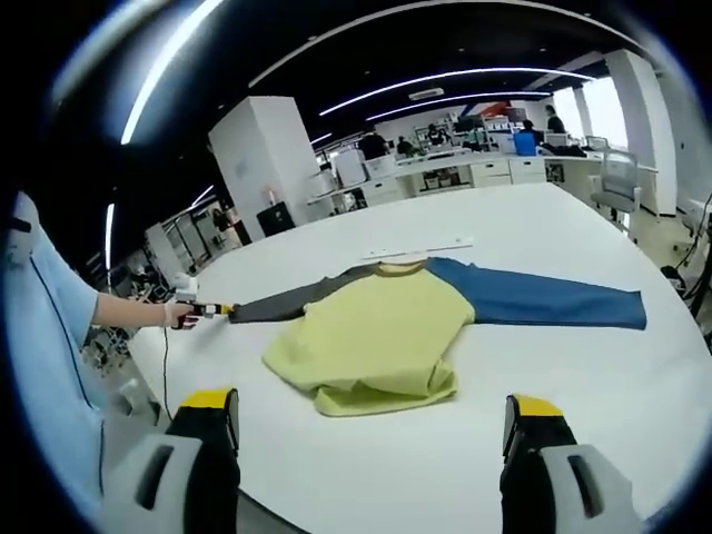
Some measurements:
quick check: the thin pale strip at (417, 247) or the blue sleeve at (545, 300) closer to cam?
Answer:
The blue sleeve
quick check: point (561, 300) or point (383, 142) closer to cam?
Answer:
Point (561, 300)
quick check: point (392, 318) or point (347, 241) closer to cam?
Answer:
Point (392, 318)
